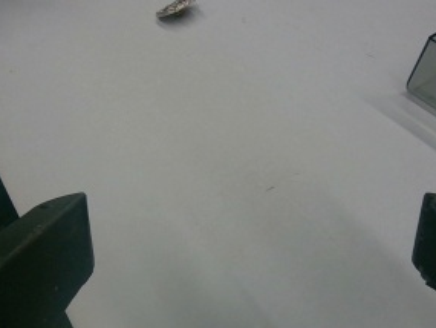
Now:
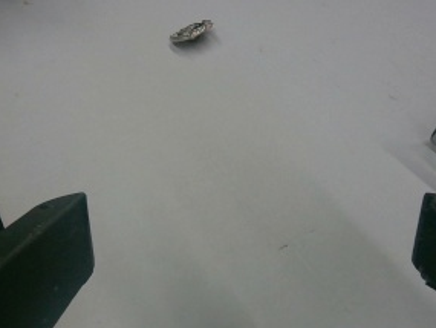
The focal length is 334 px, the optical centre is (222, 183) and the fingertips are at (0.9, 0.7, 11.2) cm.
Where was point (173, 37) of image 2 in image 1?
[159, 13]
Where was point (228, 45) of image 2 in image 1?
[212, 17]
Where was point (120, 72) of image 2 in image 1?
[109, 48]
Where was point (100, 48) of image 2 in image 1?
[89, 27]
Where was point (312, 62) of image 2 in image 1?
[293, 28]
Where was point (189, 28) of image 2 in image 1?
[173, 3]
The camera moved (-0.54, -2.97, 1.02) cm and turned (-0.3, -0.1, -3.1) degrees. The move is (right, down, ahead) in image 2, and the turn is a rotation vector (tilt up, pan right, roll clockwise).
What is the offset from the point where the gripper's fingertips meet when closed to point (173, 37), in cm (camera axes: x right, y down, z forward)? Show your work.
Same point in image 1: (159, 13)
Lens distortion: small
With the camera's turn undone = (159, 13) rotated by (0.3, 0.1, 3.1) degrees = (169, 8)
Parallax in y = 8 - 37 = -29 px
Pixels from centre = 8 - 183 = -175 px
Depth = (focal length · move down - pixels from centre · move ahead) / parallax = (334 · (-2.97) - (-175) · 1.02) / (-29) = (-991.98 - (-178.5)) / (-29) = -813.48 / (-29) = 28.1 cm
Right of the camera = (x - centre x) · depth / focal length = (173 - 222) · 28.1 / 334 = -4.1 cm
Down from the camera = (y - centre y) · depth / focal length = (37 - 183) · 28.1 / 334 = -12.3 cm
From the fingertips = (right, down, depth) - fingertips = (-4.1, -12.3, 28.1) - (0.9, 0.7, 11.2) = (-5.0, -13.0, 16.9) cm
If I closed now, would that point be between the fingertips? no
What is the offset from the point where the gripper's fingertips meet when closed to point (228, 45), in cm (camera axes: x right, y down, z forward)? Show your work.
Same point in image 1: (212, 17)
Lens distortion: small
With the camera's turn undone = (212, 17) rotated by (0.3, 0.1, 3.1) degrees = (222, 15)
Parallax in y = 15 - 45 = -30 px
Pixels from centre = 15 - 183 = -168 px
Depth = (focal length · move down - pixels from centre · move ahead) / parallax = (334 · (-2.97) - (-168) · 1.02) / (-30) = (-991.98 - (-171.36)) / (-30) = -820.62 / (-30) = 27.4 cm
Right of the camera = (x - centre x) · depth / focal length = (228 - 222) · 27.4 / 334 = 0.5 cm
Down from the camera = (y - centre y) · depth / focal length = (45 - 183) · 27.4 / 334 = -11.3 cm
From the fingertips = (right, down, depth) - fingertips = (0.5, -11.3, 27.4) - (0.9, 0.7, 11.2) = (-0.4, -12.0, 16.2) cm
If I closed now, would that point be between the fingertips? no
